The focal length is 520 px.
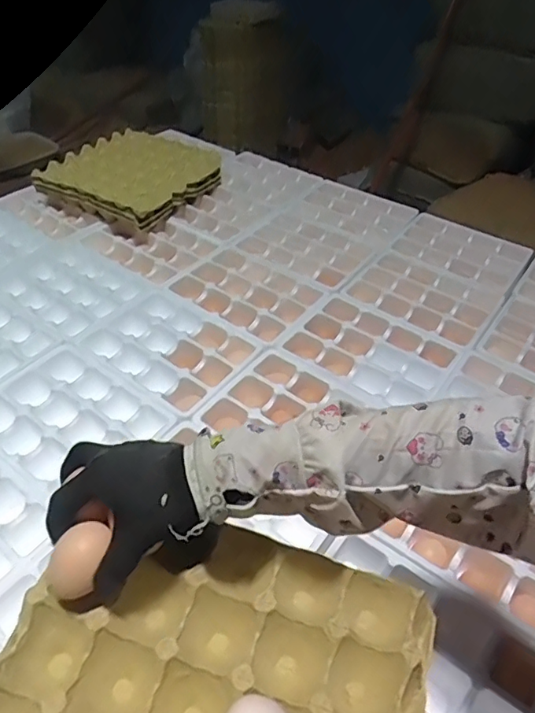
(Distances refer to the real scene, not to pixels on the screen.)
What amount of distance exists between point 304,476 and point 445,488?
86 mm

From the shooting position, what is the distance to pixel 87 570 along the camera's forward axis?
33.9 centimetres

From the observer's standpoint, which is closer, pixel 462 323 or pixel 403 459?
pixel 403 459

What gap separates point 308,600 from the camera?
0.398 m

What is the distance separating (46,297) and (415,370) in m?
0.633

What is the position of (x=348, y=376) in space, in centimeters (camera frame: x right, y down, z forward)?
(12.4, 3.0, 78.4)

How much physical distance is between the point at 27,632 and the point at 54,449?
339mm

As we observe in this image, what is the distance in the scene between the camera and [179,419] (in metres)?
0.700

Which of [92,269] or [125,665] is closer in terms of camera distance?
[125,665]

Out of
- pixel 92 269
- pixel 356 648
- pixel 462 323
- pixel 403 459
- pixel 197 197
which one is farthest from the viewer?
pixel 197 197

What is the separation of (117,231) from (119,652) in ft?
2.927

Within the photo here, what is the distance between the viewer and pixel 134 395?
0.730 metres

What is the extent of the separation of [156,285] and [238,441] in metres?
0.642

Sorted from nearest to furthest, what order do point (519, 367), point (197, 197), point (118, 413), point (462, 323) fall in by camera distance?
point (118, 413) → point (519, 367) → point (462, 323) → point (197, 197)

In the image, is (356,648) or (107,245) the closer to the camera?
(356,648)

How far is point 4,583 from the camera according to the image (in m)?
0.539

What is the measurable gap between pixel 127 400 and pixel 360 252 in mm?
573

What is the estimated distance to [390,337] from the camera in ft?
2.768

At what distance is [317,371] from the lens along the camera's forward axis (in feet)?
2.543

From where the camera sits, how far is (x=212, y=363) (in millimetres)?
786

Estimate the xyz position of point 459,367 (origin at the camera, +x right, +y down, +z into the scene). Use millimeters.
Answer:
(295, 16, 791)

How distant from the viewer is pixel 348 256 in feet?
3.353

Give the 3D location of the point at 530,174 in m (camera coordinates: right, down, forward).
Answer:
(1.023, -0.708, 2.005)
